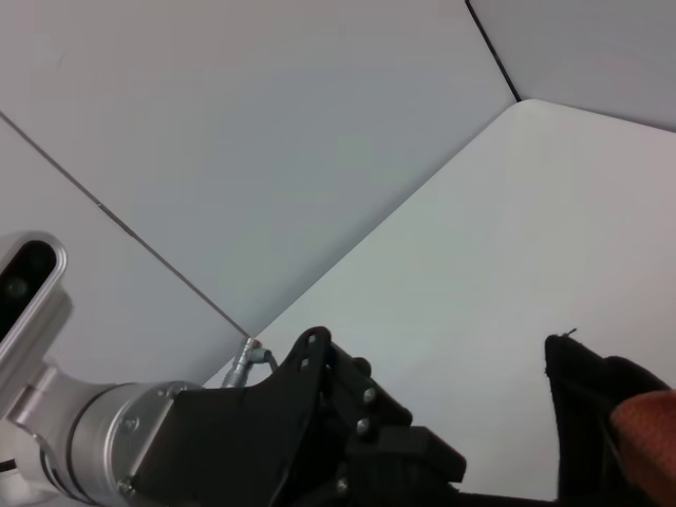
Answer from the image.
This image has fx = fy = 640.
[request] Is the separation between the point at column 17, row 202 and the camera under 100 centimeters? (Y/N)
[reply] Y
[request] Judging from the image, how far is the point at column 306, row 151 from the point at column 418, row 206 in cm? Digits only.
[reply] 13.8
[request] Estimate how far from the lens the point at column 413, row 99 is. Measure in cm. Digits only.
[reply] 70.9
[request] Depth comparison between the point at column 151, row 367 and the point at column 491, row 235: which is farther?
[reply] point at column 151, row 367
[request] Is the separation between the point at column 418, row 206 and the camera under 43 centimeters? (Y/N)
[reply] N
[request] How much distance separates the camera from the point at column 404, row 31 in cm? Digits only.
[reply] 67.3
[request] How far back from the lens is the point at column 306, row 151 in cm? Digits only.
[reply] 68.1
